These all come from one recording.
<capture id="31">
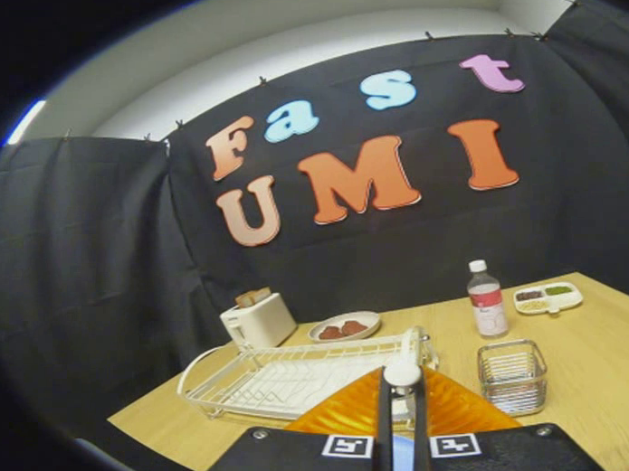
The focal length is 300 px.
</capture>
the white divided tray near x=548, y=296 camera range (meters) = 0.510
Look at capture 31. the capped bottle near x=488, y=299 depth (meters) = 0.450
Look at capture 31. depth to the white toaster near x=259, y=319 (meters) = 0.755
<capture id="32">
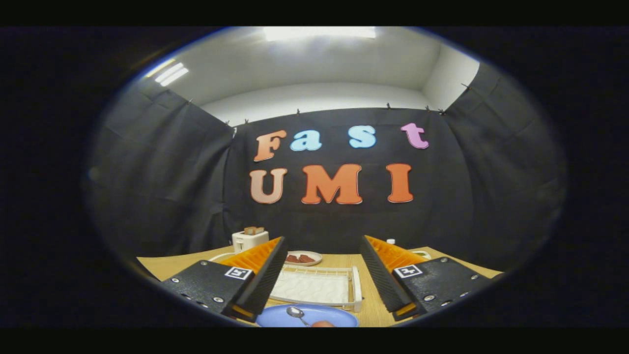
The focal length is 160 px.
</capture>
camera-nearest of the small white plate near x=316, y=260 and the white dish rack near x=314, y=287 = white dish rack
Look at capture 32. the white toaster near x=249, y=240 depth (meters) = 0.618
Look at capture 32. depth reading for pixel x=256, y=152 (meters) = 1.072
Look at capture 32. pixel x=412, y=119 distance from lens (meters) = 0.910
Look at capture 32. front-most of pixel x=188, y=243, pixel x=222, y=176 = pixel x=188, y=243
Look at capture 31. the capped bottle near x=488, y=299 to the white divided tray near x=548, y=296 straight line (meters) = 0.234
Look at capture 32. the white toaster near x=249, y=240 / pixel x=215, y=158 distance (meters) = 0.797
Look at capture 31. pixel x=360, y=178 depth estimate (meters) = 0.888
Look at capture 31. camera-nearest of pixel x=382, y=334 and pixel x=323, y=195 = pixel x=382, y=334
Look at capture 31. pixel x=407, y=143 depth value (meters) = 0.818
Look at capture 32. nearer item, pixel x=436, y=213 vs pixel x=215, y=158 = pixel x=436, y=213
